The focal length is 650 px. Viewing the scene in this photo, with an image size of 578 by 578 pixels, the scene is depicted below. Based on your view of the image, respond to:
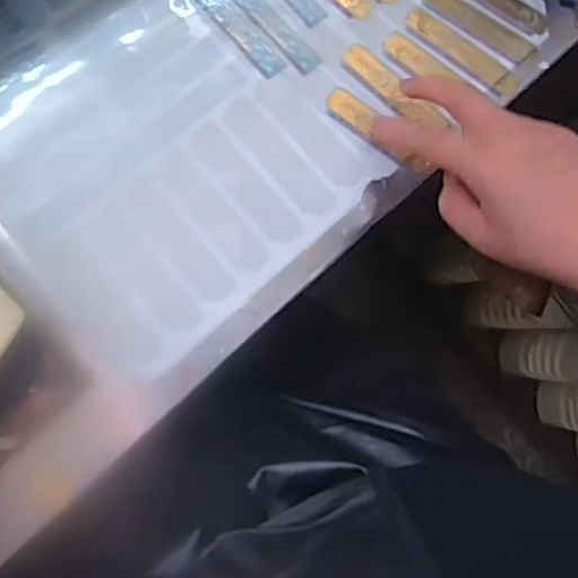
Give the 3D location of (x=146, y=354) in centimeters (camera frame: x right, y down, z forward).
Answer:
(-8.9, 3.7, 40.6)

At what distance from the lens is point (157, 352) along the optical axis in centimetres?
40.7

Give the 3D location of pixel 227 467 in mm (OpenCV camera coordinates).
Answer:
(-37, 96, 393)

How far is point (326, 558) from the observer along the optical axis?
0.279m

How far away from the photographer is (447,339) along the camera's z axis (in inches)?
41.63

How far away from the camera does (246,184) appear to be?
0.424m

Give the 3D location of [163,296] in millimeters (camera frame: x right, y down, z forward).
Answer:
(-80, 3, 410)

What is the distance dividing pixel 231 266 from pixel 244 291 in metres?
0.018

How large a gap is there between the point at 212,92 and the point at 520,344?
0.684 meters

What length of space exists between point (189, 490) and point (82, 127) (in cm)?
22.7

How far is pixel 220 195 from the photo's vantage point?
420 mm

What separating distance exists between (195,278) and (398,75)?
199 mm

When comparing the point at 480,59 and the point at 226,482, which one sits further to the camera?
the point at 480,59

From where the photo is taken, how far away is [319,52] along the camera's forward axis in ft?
1.431

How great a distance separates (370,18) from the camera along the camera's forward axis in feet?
1.453

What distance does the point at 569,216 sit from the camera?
36.7 centimetres

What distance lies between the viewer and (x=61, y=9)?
400mm

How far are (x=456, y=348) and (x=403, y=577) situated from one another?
2.686ft

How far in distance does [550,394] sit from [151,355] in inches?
29.06
